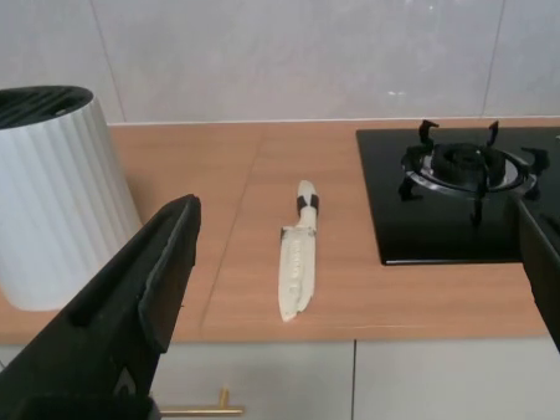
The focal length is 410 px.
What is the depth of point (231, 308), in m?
0.41
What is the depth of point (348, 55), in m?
0.84
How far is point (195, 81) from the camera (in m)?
0.86
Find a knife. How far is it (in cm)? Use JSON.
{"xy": [297, 236], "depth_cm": 49.1}
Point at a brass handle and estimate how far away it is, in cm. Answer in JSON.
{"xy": [200, 410], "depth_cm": 50.5}
